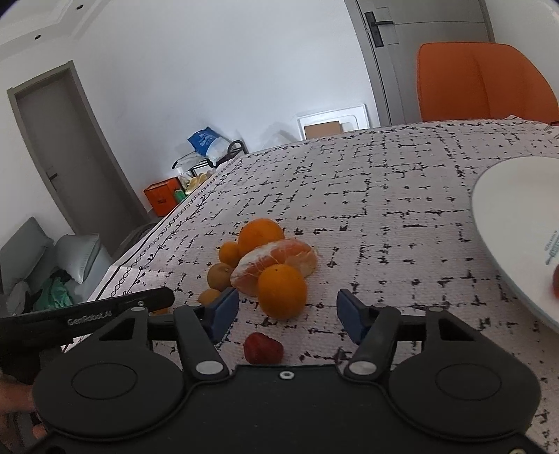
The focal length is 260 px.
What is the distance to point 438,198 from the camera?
0.221m

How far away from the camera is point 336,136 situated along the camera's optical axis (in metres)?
0.457

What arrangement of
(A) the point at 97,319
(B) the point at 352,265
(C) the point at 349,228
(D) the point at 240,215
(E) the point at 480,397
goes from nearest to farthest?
(E) the point at 480,397 → (A) the point at 97,319 → (B) the point at 352,265 → (C) the point at 349,228 → (D) the point at 240,215

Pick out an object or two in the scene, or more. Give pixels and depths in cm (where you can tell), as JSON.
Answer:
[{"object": "dark reddish fruit", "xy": [556, 285]}, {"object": "mid-size orange", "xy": [281, 291], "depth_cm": 16.5}, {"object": "small red fruit", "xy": [263, 348], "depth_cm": 14.4}]

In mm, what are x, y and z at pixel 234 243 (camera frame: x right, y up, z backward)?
(-51, -12, -251)

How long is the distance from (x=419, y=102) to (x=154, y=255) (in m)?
0.631

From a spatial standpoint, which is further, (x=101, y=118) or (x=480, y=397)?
(x=101, y=118)

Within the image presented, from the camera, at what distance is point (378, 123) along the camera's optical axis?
1489mm

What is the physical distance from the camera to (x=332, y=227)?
24.3cm

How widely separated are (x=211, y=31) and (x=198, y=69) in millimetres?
317

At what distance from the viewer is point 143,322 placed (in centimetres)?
7.4

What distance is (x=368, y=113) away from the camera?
147.8 cm

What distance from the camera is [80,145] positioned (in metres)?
1.829

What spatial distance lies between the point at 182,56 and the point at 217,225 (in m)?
1.921

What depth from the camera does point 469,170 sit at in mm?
238

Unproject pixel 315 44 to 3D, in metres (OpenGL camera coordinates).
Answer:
(0.171, 1.138, -1.288)

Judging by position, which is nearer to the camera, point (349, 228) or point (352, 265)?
point (352, 265)
